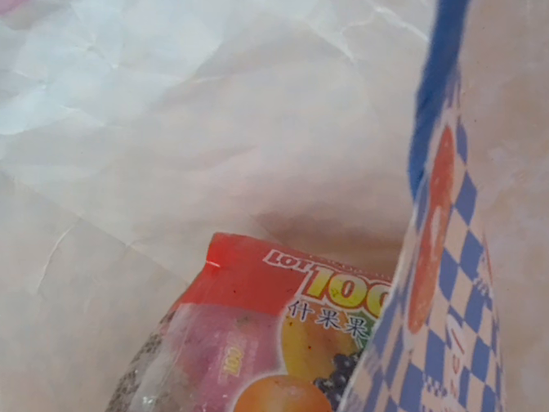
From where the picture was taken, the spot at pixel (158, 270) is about 29 cm away.
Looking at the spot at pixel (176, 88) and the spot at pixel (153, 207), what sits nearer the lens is the spot at pixel (176, 88).
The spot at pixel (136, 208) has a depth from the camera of 25 cm.
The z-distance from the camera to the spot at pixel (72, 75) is 19 cm.
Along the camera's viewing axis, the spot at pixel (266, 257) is 22 cm out.
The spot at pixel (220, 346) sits 19 cm from the camera.
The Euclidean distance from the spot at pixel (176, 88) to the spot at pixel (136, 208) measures 7 cm.
